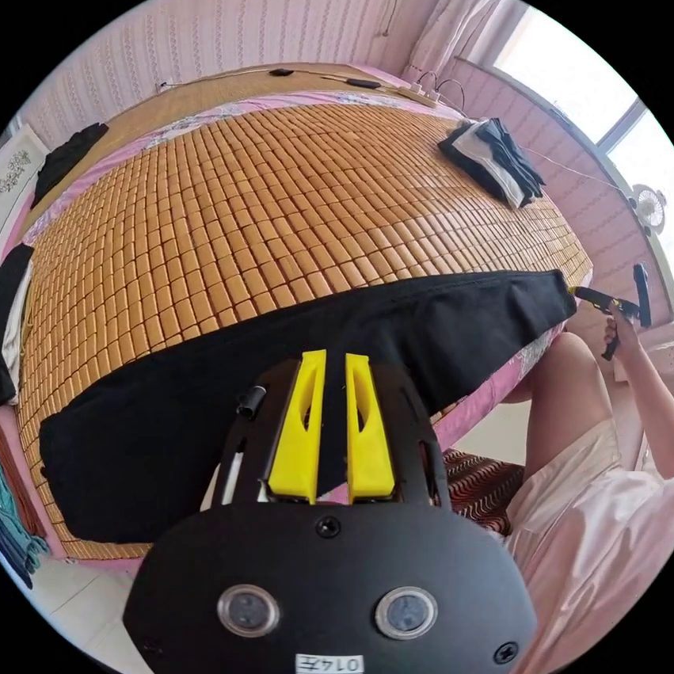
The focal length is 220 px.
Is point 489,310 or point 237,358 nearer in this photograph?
point 237,358

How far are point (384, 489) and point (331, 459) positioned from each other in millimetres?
187

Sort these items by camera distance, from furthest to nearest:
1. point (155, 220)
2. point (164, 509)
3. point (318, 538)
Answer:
1. point (155, 220)
2. point (164, 509)
3. point (318, 538)

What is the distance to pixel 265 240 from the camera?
1.020 ft

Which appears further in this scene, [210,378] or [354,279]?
[354,279]

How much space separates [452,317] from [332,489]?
0.29 metres

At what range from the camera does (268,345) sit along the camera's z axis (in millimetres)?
255

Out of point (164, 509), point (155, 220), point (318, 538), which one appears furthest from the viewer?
point (155, 220)

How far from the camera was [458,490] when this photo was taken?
0.41 m

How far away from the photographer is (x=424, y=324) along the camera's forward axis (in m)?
0.30

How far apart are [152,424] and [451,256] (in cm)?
51.9

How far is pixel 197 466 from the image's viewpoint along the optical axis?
0.20 metres

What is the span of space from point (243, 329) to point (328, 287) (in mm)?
125

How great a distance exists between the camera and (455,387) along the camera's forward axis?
0.924 feet

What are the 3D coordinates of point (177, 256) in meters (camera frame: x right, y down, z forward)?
(-0.244, -0.128, 0.281)

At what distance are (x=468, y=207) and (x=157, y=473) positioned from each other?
741mm

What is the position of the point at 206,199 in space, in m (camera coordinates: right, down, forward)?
(-0.234, -0.252, 0.319)

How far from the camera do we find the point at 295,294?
28.9 cm

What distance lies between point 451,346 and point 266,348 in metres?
0.25

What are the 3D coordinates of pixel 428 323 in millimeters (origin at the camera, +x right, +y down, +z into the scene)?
(129, -20, 301)

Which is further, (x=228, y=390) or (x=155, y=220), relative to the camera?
(x=155, y=220)

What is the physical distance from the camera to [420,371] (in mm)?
279

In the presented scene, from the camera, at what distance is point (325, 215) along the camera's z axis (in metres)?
0.34
